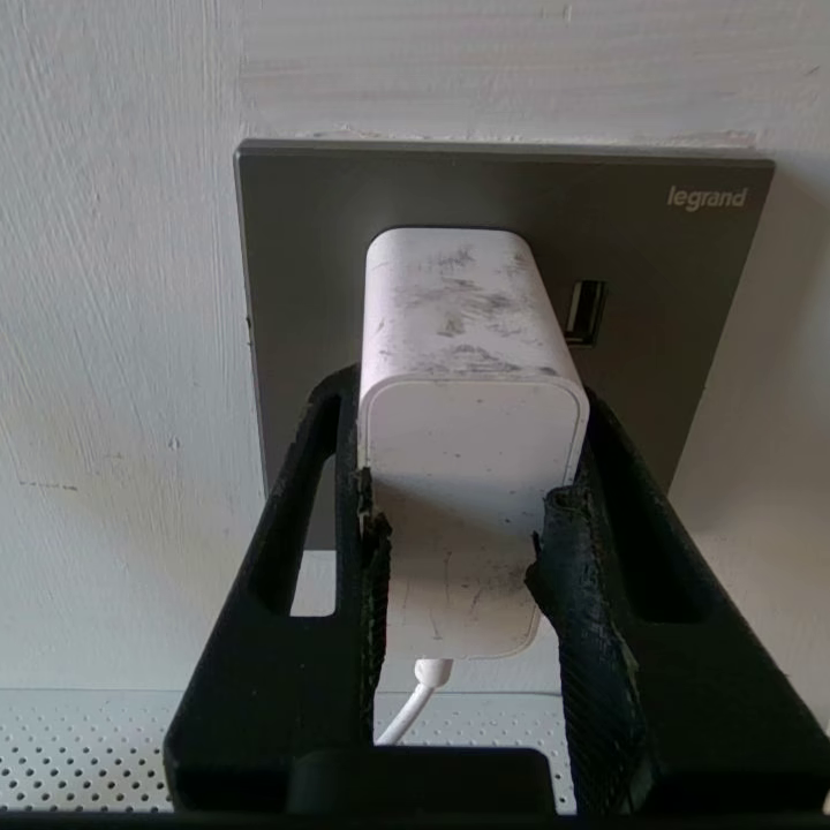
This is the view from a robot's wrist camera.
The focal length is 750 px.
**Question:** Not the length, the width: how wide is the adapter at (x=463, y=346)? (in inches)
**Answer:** 1.2 inches.

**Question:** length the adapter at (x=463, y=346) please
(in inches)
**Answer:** 2.8 inches.

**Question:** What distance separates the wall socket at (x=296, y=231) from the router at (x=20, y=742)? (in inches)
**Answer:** 6.4 inches.

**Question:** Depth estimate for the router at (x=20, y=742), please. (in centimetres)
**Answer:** 20.2 centimetres.

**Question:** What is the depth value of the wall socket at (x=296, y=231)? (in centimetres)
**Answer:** 12.8 centimetres.

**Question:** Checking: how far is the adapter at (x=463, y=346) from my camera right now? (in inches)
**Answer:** 3.9 inches.

